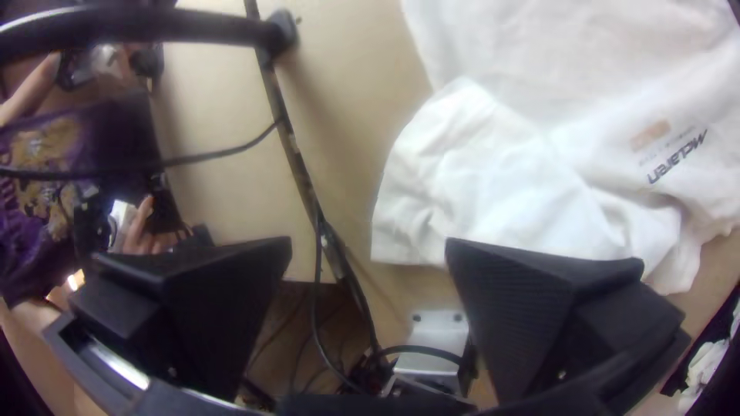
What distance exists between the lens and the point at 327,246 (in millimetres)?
241

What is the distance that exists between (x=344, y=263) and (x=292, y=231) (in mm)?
70

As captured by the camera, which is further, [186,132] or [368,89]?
[186,132]

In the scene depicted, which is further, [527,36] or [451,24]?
[451,24]

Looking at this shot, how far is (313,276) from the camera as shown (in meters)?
0.27

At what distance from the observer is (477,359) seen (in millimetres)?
203

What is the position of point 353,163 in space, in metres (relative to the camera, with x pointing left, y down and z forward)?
(0.014, -0.010, 0.212)

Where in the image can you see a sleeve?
(432, 177)

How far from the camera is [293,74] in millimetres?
217

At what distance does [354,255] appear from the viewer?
0.776ft

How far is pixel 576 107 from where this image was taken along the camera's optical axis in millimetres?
128

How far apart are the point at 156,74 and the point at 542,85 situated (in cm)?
61.3

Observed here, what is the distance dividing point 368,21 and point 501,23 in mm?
97

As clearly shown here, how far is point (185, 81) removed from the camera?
0.32 meters

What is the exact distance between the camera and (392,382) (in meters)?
0.18

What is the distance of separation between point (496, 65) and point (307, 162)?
17.4 centimetres

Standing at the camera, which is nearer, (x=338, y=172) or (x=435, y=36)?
(x=435, y=36)

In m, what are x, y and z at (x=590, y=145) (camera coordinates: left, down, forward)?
(-0.144, -0.020, 0.128)
